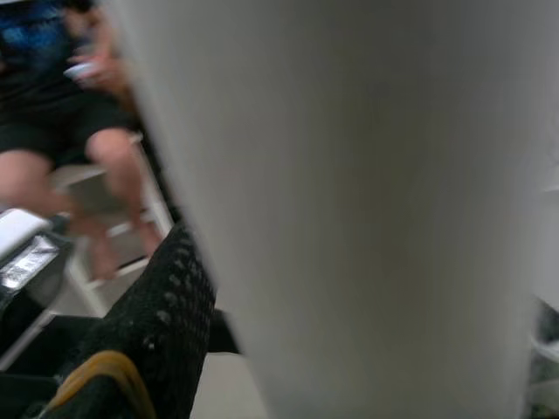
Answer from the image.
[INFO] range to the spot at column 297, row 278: 2.4 inches
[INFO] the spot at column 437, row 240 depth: 2.0 inches
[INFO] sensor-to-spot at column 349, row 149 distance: 1.8 inches
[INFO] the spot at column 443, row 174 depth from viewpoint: 1.5 inches
